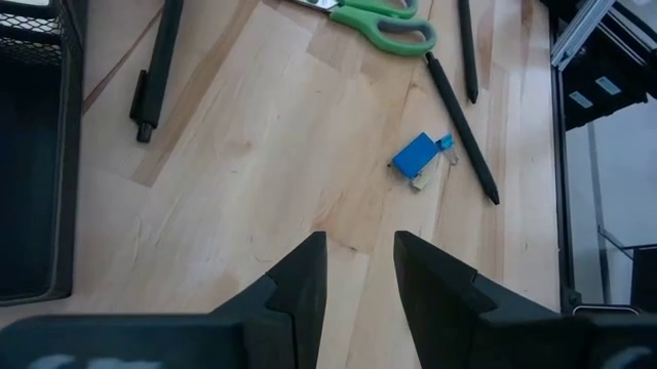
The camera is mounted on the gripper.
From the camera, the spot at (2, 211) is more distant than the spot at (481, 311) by 0.080 m.
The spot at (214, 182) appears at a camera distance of 0.183 m.
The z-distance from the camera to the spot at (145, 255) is 0.158 m.
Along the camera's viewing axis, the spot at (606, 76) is 0.504 m out.
